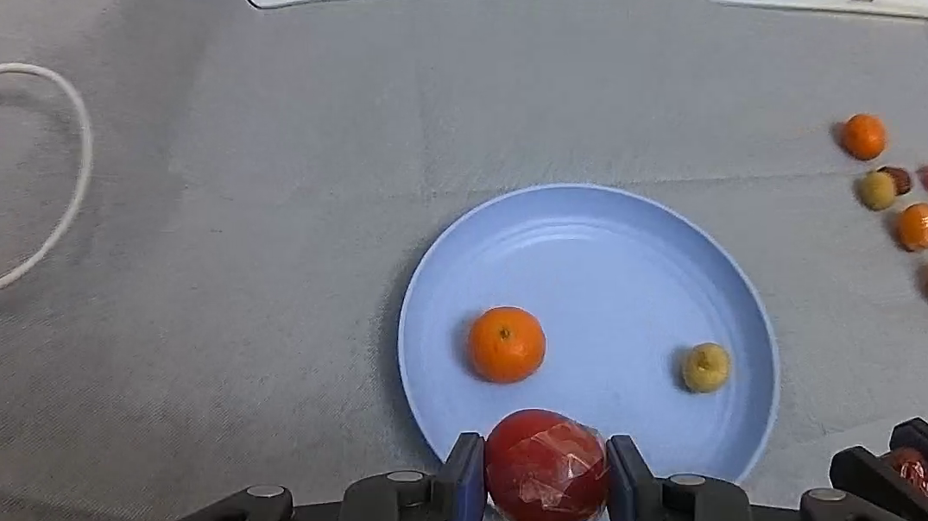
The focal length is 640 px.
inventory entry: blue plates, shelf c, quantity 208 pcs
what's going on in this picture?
a black gripper is holding a round red thing with clear film on it at the edge of a light blue plate that has an orange fruit and a small yellowish one on it, with more small fruits off to the right on the grey cloth.
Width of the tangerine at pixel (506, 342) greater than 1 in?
yep
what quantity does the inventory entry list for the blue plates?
it lists 208 pcs.
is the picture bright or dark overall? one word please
bright
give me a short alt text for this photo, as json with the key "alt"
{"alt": "a robot gripper holding a round red item near a blue plate on grey fabric"}
